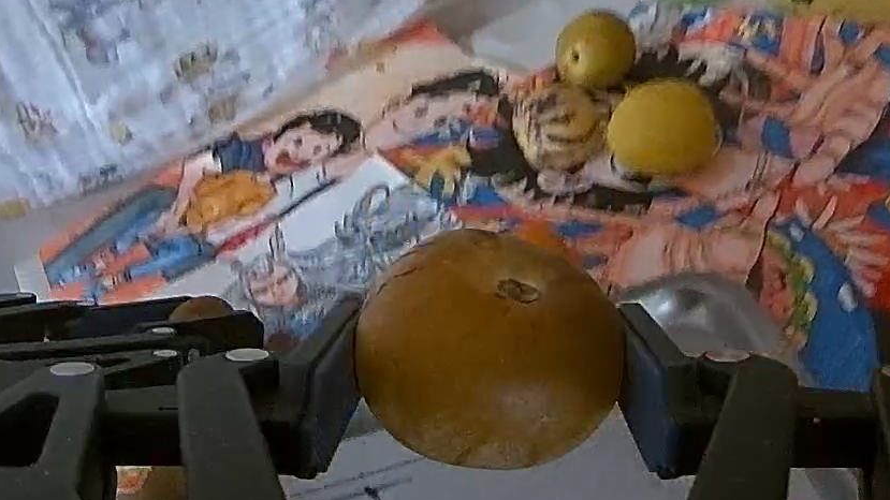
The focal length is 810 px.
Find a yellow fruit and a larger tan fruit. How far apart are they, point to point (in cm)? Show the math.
Yellow fruit: at (667, 132), depth ≈ 43.3 cm
Larger tan fruit: at (487, 351), depth ≈ 11.7 cm
Gap across the image ≈ 10.3 cm
Depth gap = 43.3 − 11.7 = 31.6 cm
Distance = √(gap across the image² + depth gap²) = √(10.3² + 31.6²) = 33.2 cm
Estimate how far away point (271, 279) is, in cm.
46.7
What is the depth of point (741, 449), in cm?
7.3
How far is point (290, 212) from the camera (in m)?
0.530
